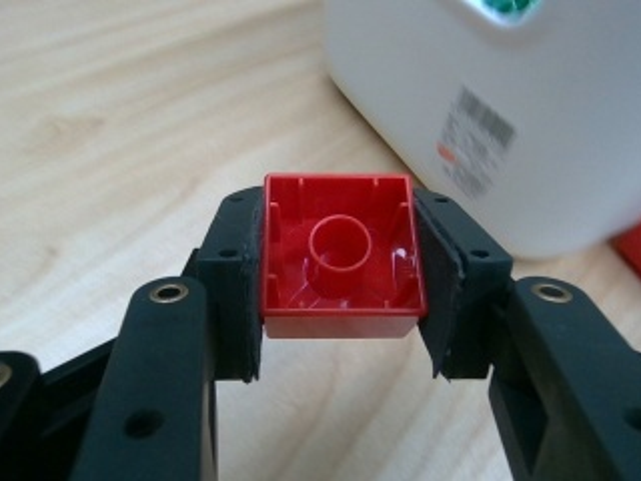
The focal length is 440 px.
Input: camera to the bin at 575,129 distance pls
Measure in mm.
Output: 123 millimetres.
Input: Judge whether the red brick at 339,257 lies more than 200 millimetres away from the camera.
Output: No.
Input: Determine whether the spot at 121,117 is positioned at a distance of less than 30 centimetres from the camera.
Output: Yes.
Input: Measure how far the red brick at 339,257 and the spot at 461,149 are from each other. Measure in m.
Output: 0.078 metres.
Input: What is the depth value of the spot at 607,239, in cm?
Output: 19.5 centimetres.
